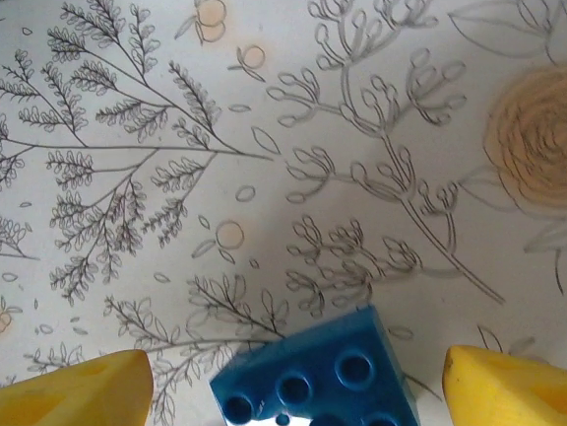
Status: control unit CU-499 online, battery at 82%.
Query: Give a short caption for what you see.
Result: Blue block on a botanical-print surface
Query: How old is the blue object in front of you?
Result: I can't tell its age from a photo.
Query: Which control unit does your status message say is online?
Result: CU-499
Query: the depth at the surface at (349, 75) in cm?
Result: 11.2 cm
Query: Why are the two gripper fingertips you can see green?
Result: They're yellow, not green.
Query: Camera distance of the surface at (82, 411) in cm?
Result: 6.5 cm
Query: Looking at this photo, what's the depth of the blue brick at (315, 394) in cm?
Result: 9.4 cm
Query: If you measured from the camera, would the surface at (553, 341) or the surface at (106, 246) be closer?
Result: the surface at (553, 341)
